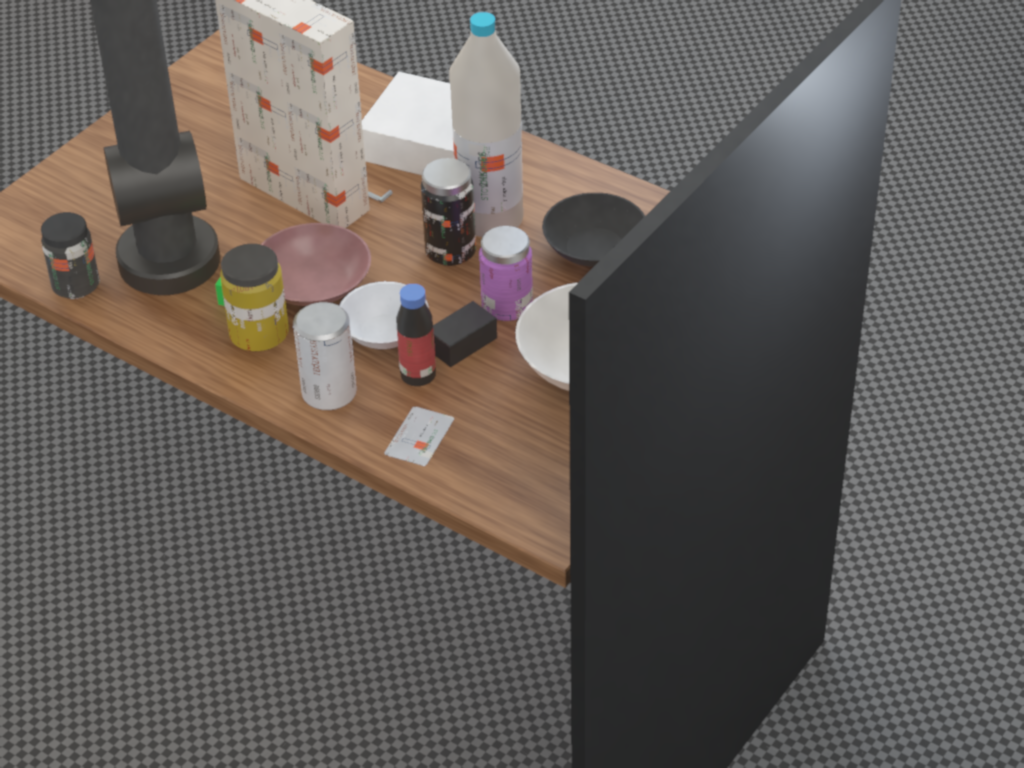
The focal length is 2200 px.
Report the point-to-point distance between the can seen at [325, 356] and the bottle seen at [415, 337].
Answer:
About 0.11 m.
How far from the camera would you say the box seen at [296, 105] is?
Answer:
About 2.78 m.
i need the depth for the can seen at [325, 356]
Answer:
About 2.58 m.
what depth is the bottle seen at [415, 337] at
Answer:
About 2.62 m.
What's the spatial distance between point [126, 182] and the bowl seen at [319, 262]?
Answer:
About 0.28 m.
